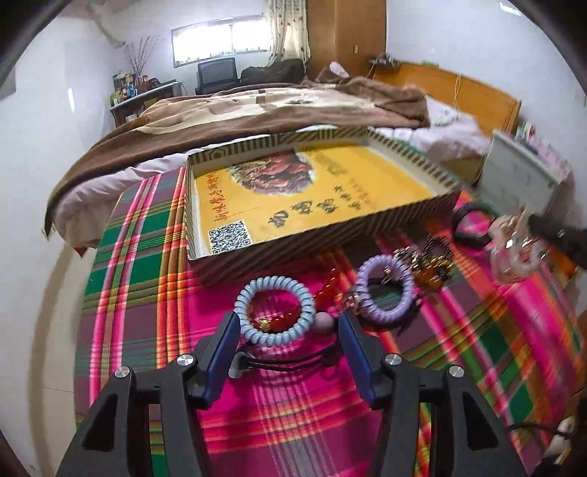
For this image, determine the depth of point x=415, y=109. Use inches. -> Estimated at 33.3 in.
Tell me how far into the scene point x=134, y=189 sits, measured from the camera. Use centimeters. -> Around 30.3 cm.
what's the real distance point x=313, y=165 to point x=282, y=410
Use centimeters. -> About 29.6 cm.
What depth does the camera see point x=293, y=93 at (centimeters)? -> 114.9 cm, roughly.
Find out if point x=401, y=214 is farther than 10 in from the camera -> no
